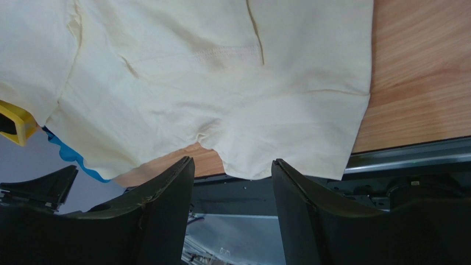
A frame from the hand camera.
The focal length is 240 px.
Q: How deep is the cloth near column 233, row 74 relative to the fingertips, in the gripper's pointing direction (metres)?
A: 0.129 m
